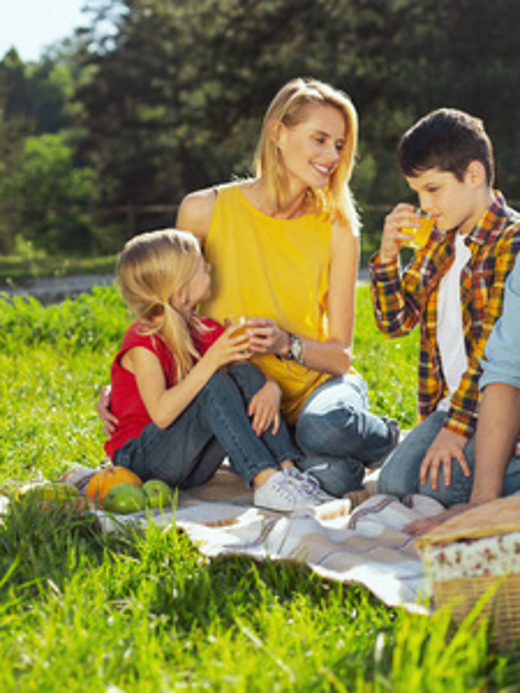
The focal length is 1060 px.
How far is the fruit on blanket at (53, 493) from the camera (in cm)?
352.6
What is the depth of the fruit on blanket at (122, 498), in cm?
353.7
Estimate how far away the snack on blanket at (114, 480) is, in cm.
376.2
